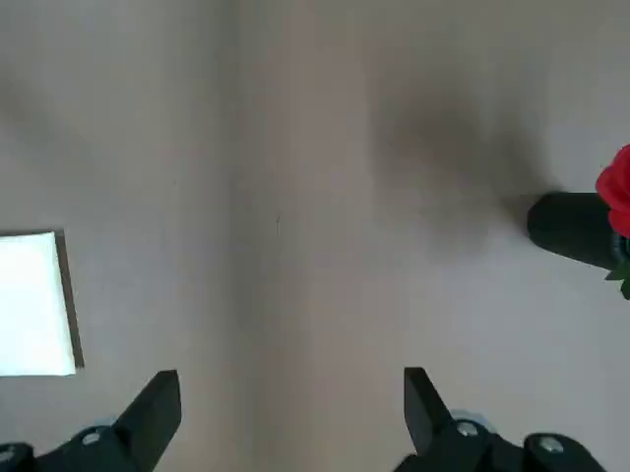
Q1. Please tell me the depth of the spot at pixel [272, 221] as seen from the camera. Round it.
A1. approximately 25 in

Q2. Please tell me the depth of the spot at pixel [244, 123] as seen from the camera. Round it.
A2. approximately 24 in

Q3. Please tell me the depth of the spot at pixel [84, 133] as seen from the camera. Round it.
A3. approximately 24 in

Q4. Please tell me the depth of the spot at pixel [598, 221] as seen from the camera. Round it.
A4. approximately 18 in

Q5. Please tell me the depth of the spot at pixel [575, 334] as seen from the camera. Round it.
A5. approximately 25 in

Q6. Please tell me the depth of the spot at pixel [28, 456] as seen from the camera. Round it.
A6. approximately 4 in

